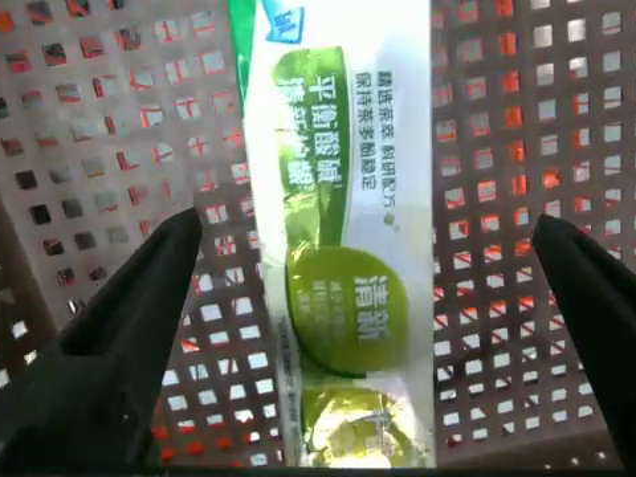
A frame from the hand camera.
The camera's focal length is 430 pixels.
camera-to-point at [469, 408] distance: 17.3 centimeters.
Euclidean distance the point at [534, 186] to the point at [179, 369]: 15.0 centimeters.
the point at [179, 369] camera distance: 17.0 centimeters.
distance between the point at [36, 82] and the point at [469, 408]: 19.4 centimeters.
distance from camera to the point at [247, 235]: 15.2 centimeters.
